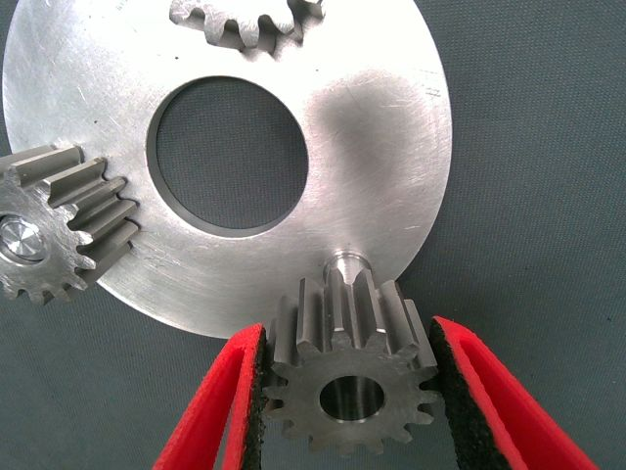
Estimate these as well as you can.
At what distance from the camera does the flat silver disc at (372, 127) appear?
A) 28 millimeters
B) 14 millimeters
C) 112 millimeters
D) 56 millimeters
C
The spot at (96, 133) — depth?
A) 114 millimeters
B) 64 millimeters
A
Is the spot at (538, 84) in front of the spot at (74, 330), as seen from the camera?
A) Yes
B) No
A
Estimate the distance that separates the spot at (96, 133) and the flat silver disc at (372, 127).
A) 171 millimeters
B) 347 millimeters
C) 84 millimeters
C
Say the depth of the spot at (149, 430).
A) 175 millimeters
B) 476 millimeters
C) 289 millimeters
A
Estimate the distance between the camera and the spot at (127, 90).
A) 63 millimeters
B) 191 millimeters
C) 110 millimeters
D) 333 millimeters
C
